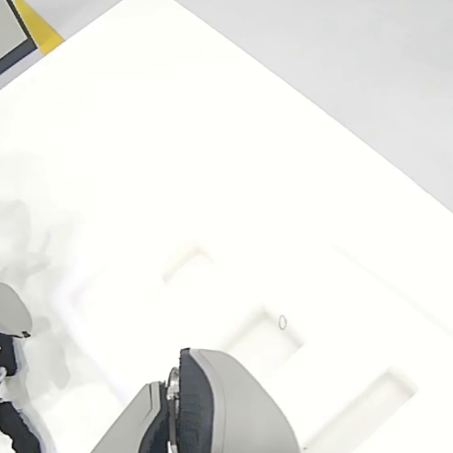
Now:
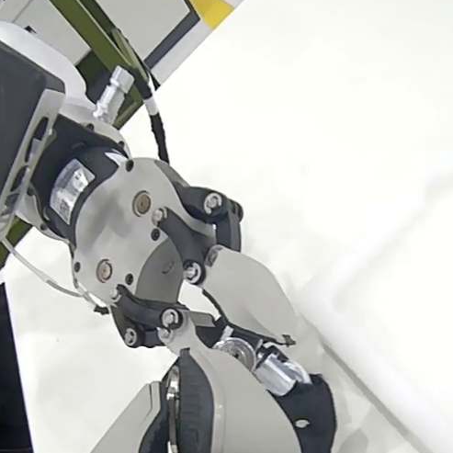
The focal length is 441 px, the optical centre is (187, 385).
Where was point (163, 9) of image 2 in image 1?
out of view
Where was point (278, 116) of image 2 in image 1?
[59, 159]
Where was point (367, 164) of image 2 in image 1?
[115, 205]
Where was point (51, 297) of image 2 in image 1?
out of view
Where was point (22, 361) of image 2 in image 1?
out of view
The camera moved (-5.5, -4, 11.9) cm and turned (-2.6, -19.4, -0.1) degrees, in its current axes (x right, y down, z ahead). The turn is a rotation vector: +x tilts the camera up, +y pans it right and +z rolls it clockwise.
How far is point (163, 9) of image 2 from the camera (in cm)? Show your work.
In image 1: out of view, so can't triangulate
Depth ≈ 143.9 cm
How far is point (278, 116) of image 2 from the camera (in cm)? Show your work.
In image 1: (59, 159)
Lens distortion: too large to triangulate
Depth ≈ 37.4 cm
